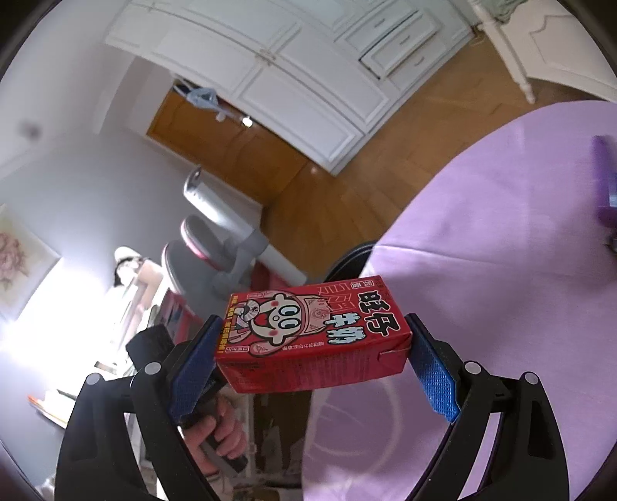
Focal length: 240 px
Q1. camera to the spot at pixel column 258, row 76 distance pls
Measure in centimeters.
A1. Approx. 138.1 cm.

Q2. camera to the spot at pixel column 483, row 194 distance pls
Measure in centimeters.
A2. Approx. 18.7 cm.

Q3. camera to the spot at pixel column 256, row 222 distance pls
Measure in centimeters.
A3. Approx. 298.4 cm.

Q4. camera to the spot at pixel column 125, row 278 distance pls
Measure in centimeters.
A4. Approx. 102.1 cm.

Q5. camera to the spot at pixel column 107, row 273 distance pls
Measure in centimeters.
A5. Approx. 135.8 cm.

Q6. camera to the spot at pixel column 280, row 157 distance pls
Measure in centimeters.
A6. Approx. 288.7 cm.

